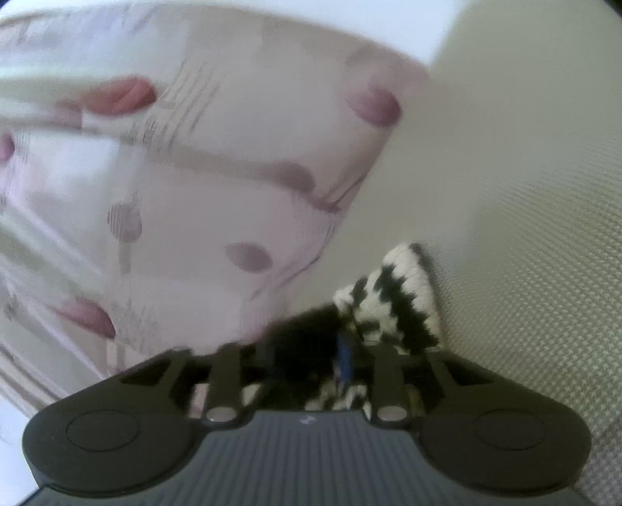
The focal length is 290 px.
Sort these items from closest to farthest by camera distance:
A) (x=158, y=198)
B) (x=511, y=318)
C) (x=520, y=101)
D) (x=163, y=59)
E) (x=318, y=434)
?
(x=318, y=434) < (x=511, y=318) < (x=520, y=101) < (x=163, y=59) < (x=158, y=198)

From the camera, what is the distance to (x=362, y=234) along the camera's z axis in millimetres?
325

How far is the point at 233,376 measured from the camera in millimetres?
71

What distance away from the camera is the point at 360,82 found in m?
0.340

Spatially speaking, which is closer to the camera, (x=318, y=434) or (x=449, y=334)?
(x=318, y=434)

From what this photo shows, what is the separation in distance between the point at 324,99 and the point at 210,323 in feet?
1.399

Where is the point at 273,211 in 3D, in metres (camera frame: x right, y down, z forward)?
(-0.058, -0.075, 0.435)

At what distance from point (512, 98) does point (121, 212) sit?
54.5 centimetres

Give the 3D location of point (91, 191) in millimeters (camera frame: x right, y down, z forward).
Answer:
(-390, -123, 392)

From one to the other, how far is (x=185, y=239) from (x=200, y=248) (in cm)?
3.0

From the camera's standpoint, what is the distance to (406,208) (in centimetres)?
24.7

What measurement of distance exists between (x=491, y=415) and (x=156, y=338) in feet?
1.873

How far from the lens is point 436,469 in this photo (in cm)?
3.8

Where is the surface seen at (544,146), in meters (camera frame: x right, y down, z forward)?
(0.121, -0.060, 0.106)

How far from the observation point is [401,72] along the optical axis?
13.14 inches

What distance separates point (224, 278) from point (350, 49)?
414 millimetres

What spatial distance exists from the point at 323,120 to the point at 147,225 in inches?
12.94

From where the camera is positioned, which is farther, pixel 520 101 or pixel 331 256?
pixel 331 256

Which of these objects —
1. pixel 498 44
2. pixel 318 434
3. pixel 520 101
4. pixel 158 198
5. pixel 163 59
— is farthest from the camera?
pixel 158 198

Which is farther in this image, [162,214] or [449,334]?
[162,214]

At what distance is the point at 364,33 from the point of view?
1.004 feet

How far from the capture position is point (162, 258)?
1.509ft

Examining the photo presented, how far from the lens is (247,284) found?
0.494m
